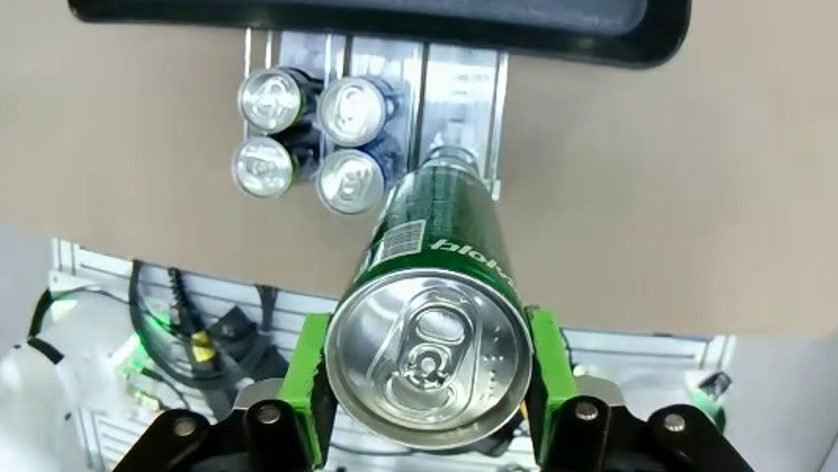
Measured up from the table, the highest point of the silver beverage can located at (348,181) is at 14.4 centimetres.
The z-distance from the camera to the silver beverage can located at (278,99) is 43.4 centimetres.
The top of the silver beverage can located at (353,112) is 14.5 centimetres above the table.
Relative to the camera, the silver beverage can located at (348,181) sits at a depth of 42.3 centimetres.
